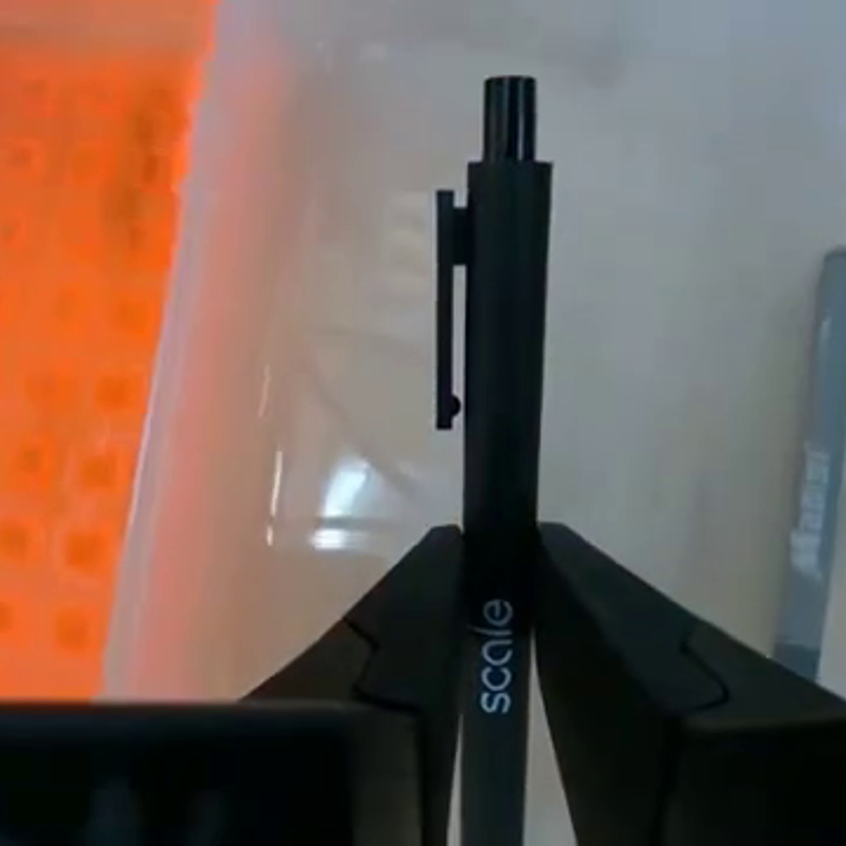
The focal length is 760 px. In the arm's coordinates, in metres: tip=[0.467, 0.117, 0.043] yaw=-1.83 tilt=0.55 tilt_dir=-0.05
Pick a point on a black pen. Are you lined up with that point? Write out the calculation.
Black pen: at (499, 353)
Going straight down, the gripper lands at: (503, 565)
Error right in the image: about 0.001 m
Error up in the image: about 0.024 m
Image right, in the arm's axes = (cos(yaw), sin(yaw)) = (cos(-1.83), sin(-1.83)) = (-0.256, -0.967)
Image up, in the arm's axes = (-sin(yaw), cos(yaw)) = (0.967, -0.256)
Move = error right * image right + error up * image up = 0.001 * (-0.256, -0.967) + 0.024 * (0.967, -0.256) = (0.023, -0.007) m
New position = tip + move = (0.467, 0.117) + (0.023, -0.007) = (0.490, 0.110) m
Length of the move = sqrt(0.023^2 + (-0.007)^2) = 0.024 m
Lined up (within 0.02 m)? 0.024 >= 0.02, so no
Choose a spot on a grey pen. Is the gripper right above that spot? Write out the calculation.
Grey pen: at (821, 447)
Going straight down, the gripper lands at: (503, 565)
Error right in the image: about 0.062 m
Error up in the image: about 0.024 m
Image right, in the arm's axes = (cos(yaw), sin(yaw)) = (cos(-1.83), sin(-1.83)) = (-0.256, -0.967)
Image up, in the arm's axes = (-sin(yaw), cos(yaw)) = (0.967, -0.256)
Move = error right * image right + error up * image up = 0.062 * (-0.256, -0.967) + 0.024 * (0.967, -0.256) = (0.007, -0.066) m
New position = tip + move = (0.467, 0.117) + (0.007, -0.066) = (0.474, 0.051) m
Length of the move = sqrt(0.007^2 + (-0.066)^2) = 0.066 m
Lined up (within 0.02 m)? 0.066 >= 0.02, so no
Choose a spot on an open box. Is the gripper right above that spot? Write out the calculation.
Open box: at (663, 353)
Going straight down, the gripper lands at: (503, 565)
Error right in the image: about 0.032 m
Error up in the image: about 0.044 m
Image right, in the arm's axes = (cos(yaw), sin(yaw)) = (cos(-1.83), sin(-1.83)) = (-0.256, -0.967)
Image up, in the arm's axes = (-sin(yaw), cos(yaw)) = (0.967, -0.256)
Move = error right * image right + error up * image up = 0.032 * (-0.256, -0.967) + 0.044 * (0.967, -0.256) = (0.034, -0.042) m
New position = tip + move = (0.467, 0.117) + (0.034, -0.042) = (0.501, 0.075) m
Length of the move = sqrt(0.034^2 + (-0.042)^2) = 0.054 m
Lined up (within 0.02 m)? 0.054 >= 0.02, so no
